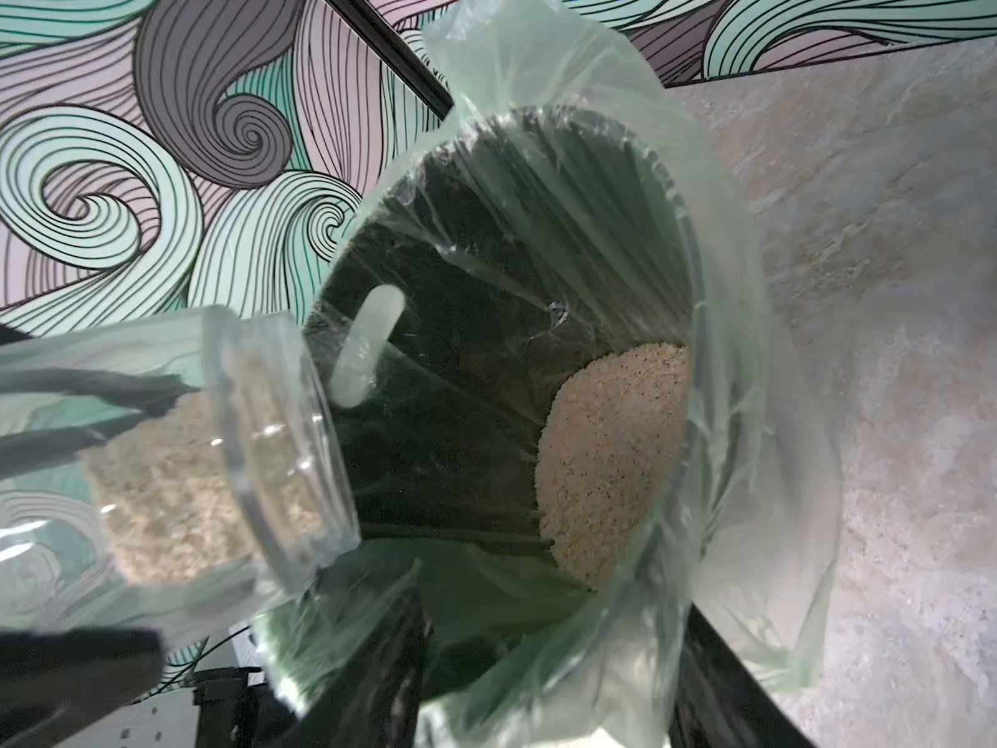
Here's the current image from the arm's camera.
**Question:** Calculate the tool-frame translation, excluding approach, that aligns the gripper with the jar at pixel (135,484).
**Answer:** Left: 0.084 m, then up: 0.028 m

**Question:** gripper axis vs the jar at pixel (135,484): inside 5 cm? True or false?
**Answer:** False

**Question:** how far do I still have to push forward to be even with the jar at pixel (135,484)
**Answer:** 0.005 m

